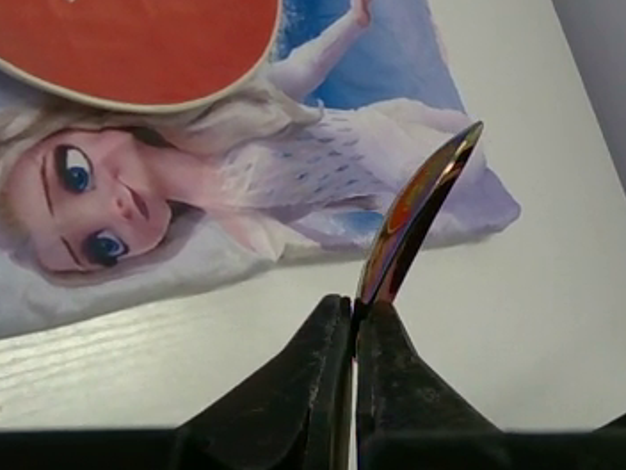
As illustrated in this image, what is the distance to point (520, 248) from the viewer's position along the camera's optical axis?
1.716 feet

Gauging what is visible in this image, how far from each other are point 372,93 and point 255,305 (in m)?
0.176

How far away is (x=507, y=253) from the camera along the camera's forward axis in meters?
0.508

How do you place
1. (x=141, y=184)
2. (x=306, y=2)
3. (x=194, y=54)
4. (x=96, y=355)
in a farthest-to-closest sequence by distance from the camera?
(x=306, y=2) > (x=194, y=54) > (x=141, y=184) > (x=96, y=355)

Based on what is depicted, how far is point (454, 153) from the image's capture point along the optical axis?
13.0 cm

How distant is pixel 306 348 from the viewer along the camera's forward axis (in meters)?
0.114

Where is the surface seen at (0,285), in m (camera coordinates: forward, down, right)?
(0.254, 0.018, -0.108)

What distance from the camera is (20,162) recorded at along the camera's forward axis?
272 millimetres

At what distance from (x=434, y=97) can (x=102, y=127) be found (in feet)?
0.871

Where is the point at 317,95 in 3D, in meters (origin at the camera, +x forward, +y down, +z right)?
(0.416, -0.083, 0.003)

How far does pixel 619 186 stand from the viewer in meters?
0.702

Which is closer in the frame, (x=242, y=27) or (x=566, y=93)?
(x=242, y=27)

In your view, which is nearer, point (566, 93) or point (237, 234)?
point (237, 234)

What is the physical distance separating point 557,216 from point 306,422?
542 millimetres

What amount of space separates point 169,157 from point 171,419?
0.115m

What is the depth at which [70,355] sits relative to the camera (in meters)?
0.275

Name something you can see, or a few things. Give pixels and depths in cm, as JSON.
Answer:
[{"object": "iridescent purple-blue spoon", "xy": [418, 207], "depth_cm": 12.6}]

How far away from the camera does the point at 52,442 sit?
1.43 inches
